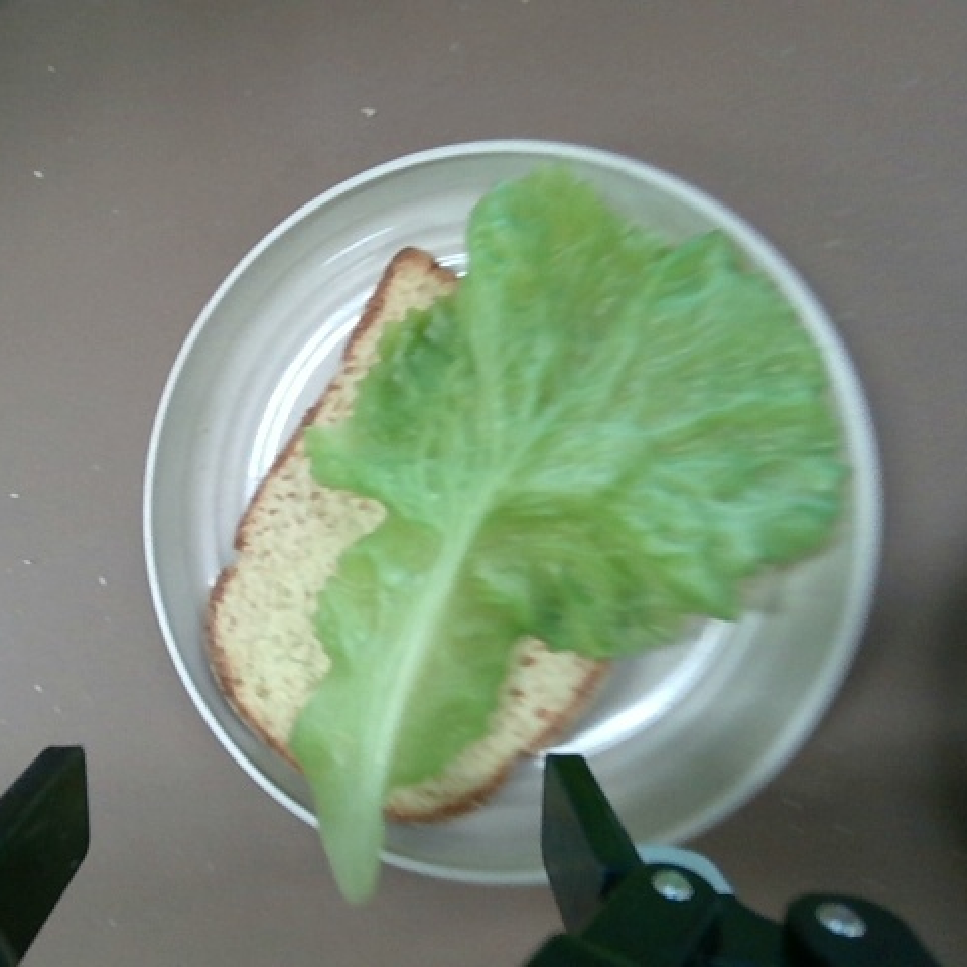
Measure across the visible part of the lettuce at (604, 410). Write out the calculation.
Real size: about 14.0 cm
Endpoints: (317, 630), (770, 284)
Apparent size = sqrt((770 - 317)^2 + (630 - 284)^2) = 570 px
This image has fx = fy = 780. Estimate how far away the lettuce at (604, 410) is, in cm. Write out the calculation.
Depth = focal length * real size / apparent size = 780 * 14.0 / 570 = 19.2 cm
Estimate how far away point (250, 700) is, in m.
0.233
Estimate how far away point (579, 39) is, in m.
0.237
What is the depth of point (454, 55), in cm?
25.1
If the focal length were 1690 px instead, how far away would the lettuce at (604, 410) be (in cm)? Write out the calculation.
Depth = focal length * real size / apparent size = 1690 * 14.0 / 570 = 41.5 cm
